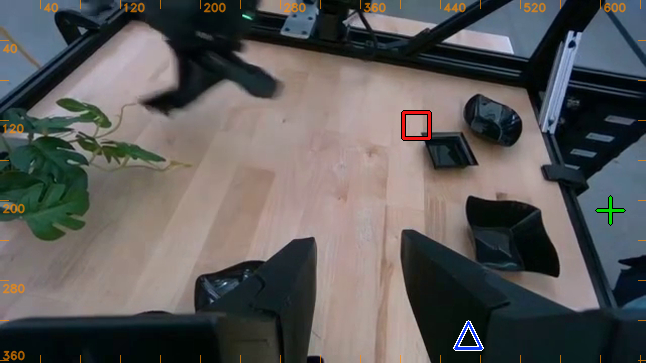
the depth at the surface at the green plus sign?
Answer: Approximately 1.482 m.
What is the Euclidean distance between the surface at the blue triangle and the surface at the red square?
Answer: approx 0.445 m
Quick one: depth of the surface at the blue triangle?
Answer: Roughly 0.065 m from the viewpoint.
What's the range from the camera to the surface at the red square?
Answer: That's 0.481 m.
